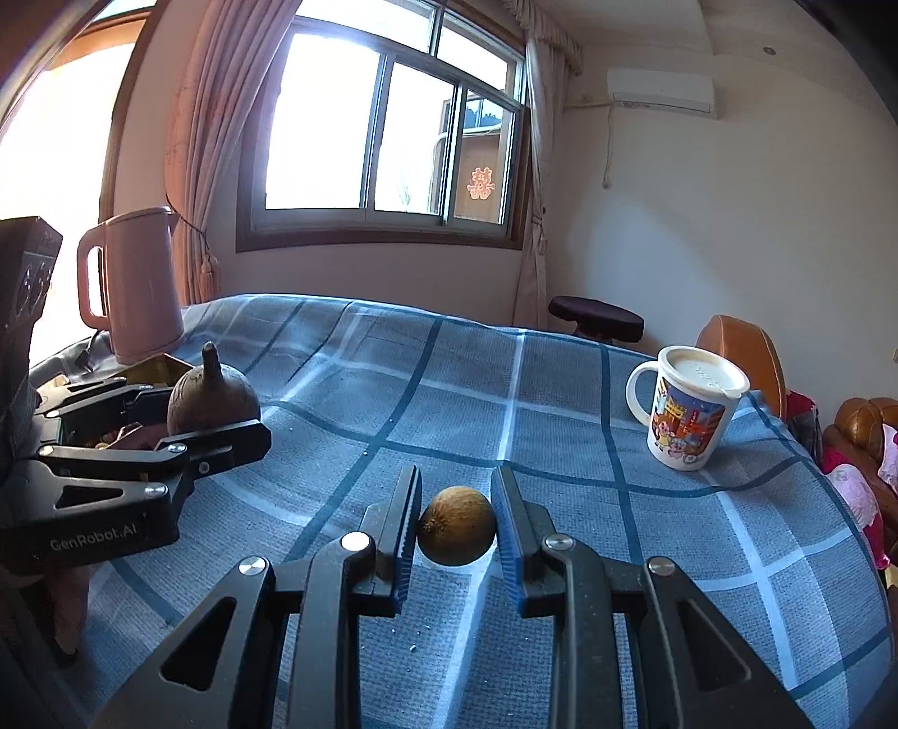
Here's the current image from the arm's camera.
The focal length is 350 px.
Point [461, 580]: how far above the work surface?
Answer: 0.0 centimetres
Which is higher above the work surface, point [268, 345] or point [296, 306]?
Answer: Point [296, 306]
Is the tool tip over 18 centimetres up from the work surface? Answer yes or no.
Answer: No
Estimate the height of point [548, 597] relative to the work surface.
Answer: 10.0 centimetres
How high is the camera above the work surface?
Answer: 16.8 centimetres
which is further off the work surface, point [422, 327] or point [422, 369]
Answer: Point [422, 327]
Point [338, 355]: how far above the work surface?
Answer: 1.6 centimetres
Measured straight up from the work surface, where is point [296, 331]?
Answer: 3.0 centimetres
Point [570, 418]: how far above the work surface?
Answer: 0.0 centimetres
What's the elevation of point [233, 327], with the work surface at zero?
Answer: 2.6 centimetres
